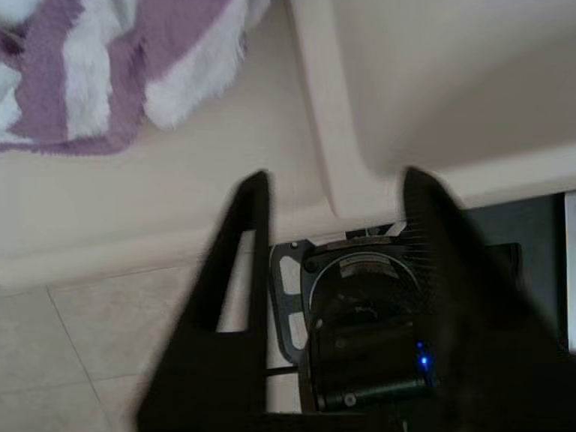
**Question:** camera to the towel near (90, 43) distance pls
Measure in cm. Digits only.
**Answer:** 17

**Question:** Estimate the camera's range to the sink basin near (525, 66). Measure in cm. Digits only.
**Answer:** 25

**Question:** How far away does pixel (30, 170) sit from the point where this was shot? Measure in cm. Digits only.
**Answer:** 28

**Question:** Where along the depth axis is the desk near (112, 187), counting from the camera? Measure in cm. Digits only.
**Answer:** 28

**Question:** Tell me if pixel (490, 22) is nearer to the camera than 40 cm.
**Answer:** yes

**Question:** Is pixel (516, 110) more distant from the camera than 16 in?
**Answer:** no

